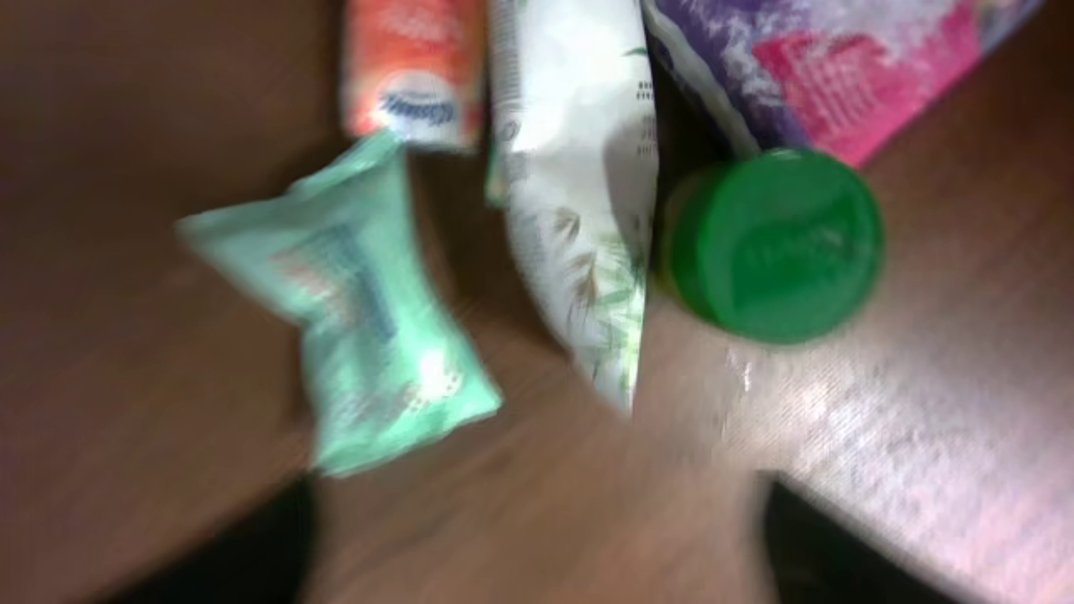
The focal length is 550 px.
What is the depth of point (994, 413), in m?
0.292
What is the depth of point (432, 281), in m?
0.255
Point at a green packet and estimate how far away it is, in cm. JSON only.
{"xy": [314, 249], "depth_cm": 20.9}
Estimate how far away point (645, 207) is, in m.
0.212
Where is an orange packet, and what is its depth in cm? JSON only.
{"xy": [415, 39], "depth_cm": 21.3}
